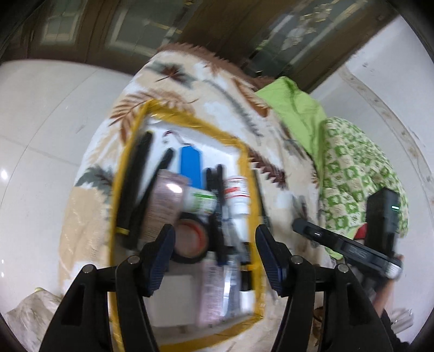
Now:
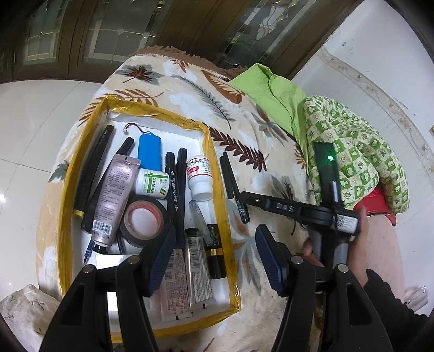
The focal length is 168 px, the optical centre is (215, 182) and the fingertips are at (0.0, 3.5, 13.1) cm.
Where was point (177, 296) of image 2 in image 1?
[213, 307]
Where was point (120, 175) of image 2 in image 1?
[170, 194]
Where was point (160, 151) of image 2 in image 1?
[200, 166]
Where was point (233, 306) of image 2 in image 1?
[258, 315]
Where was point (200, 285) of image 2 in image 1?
[233, 297]
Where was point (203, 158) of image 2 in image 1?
[243, 179]
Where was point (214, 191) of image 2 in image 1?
[251, 212]
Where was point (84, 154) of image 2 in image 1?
[126, 165]
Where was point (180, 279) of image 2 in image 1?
[218, 292]
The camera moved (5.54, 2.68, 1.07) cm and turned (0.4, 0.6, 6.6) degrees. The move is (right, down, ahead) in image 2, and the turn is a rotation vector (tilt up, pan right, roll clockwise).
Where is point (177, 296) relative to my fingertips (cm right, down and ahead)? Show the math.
Match in image 1: (213, 307)
Lens distortion: too large to triangulate
Depth ≈ 15.0 cm
Right of the camera ≈ -4.2 cm
Down from the camera ≈ 12.5 cm
Offset = (right, down, depth) - fingertips = (-4.2, 12.5, 15.0) - (0.0, 3.5, 13.1) = (-4.2, 9.0, 1.9) cm
Between the fingers? no
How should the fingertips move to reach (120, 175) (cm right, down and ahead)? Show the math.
Match in image 1: (170, 194)
Lens distortion: too large to triangulate
Depth ≈ 16.1 cm
Right of the camera ≈ -10.3 cm
Down from the camera ≈ -0.8 cm
Offset = (right, down, depth) - fingertips = (-10.3, -0.8, 16.1) - (0.0, 3.5, 13.1) = (-10.3, -4.3, 3.0) cm
Between the fingers? no
